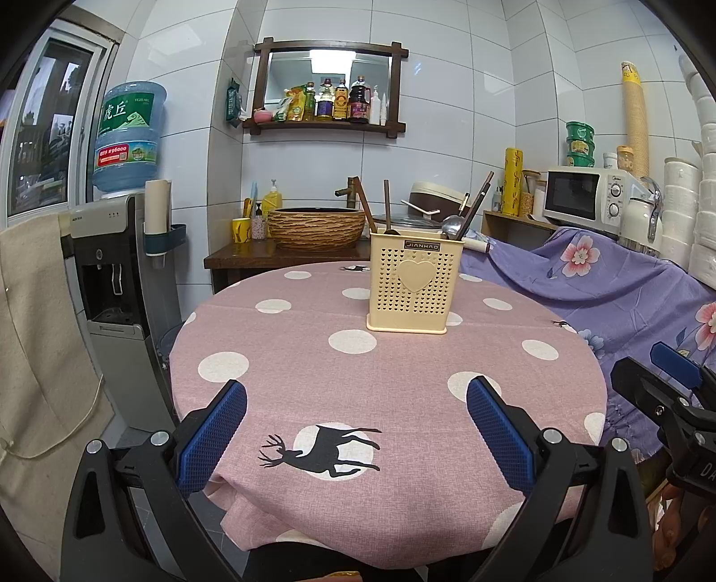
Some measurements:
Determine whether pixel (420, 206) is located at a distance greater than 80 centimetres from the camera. Yes
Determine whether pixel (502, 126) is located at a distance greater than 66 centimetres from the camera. Yes
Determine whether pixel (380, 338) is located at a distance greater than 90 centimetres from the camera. No
